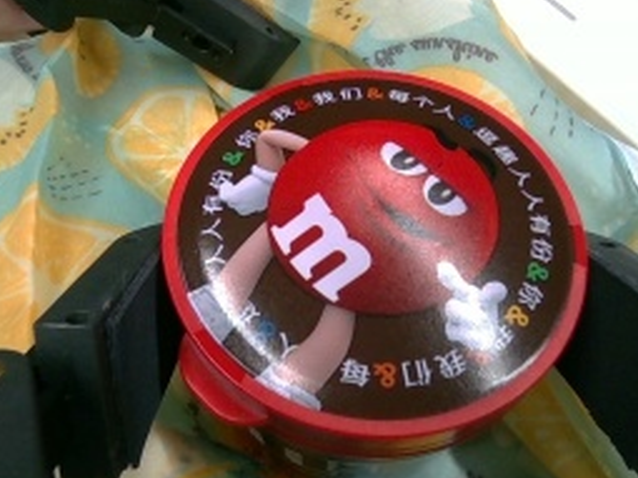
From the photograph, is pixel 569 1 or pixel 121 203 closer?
pixel 121 203

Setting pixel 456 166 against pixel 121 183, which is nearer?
pixel 456 166

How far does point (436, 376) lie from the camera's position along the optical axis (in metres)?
0.063

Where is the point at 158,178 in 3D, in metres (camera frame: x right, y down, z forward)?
(-0.045, -0.017, 0.152)

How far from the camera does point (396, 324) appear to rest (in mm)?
65

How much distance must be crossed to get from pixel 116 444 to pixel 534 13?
226 millimetres

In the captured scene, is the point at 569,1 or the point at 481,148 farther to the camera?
the point at 569,1

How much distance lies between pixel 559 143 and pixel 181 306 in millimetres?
85

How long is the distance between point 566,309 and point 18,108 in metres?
0.137

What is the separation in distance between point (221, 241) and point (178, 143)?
0.101 m

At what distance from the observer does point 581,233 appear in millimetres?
73

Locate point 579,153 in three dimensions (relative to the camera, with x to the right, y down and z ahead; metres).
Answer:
(0.053, -0.017, 0.110)

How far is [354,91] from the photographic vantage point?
0.083 meters

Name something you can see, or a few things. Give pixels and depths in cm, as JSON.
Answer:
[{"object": "bag", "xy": [36, 251], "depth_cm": 11.4}, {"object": "can", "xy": [374, 251], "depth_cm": 6.9}]

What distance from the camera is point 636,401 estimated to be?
7.4 centimetres

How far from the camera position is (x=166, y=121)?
6.53 inches

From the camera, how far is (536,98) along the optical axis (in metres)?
0.117

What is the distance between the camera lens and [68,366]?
0.066 metres
